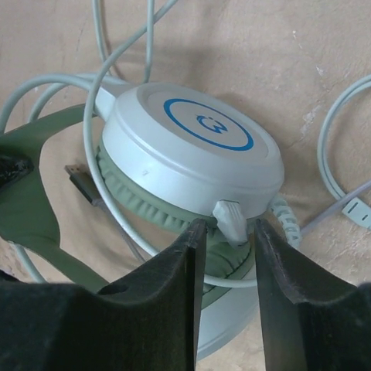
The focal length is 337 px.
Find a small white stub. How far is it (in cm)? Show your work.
Pixel: (230, 219)
Edge pixels: (221, 200), (241, 243)
Span in the image = sqrt((241 - 221)^2 + (243 - 200)^2) = 47 px
True span ≈ 2.1 cm
Depth = focal length * true span / span in the image = 337 * 2.1 / 47 = 15.1 cm
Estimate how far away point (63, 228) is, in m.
0.339
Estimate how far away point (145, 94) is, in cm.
16.7
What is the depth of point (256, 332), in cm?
26.0
